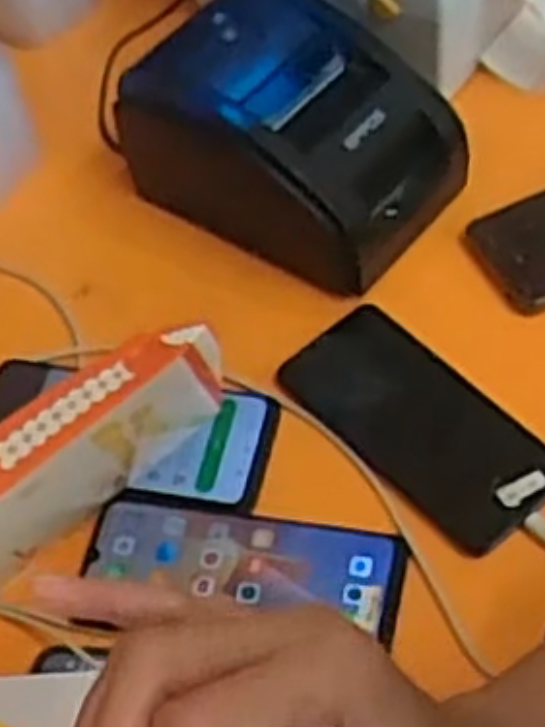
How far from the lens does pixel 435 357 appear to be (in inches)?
27.37

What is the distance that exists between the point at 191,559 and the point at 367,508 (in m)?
0.096

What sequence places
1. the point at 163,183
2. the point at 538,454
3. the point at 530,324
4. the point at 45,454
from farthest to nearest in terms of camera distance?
the point at 163,183, the point at 530,324, the point at 538,454, the point at 45,454

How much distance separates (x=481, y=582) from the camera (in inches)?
24.20

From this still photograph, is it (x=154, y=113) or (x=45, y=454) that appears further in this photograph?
(x=154, y=113)

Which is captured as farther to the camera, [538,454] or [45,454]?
[538,454]

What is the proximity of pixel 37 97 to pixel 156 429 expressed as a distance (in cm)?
32.5

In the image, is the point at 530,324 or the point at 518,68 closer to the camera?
the point at 530,324

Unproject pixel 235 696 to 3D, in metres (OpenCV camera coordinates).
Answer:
(-0.008, 0.075, 0.273)

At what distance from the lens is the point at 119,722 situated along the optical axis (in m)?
0.275

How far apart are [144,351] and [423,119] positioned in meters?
0.252

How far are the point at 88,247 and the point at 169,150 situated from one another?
0.090m

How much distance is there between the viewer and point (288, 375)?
2.316ft

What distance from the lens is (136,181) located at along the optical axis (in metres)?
0.804

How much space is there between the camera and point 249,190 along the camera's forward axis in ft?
2.365

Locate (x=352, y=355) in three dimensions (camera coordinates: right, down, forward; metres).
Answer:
(0.046, -0.004, 0.704)

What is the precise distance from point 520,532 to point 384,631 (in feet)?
0.286

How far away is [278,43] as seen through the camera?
730mm

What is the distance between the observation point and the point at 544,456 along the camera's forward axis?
2.085 ft

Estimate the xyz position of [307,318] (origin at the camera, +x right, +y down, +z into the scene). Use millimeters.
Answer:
(21, -26, 726)

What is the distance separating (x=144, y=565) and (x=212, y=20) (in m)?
0.319

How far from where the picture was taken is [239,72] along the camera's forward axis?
2.371 feet

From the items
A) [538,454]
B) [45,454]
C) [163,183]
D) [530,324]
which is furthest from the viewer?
[163,183]
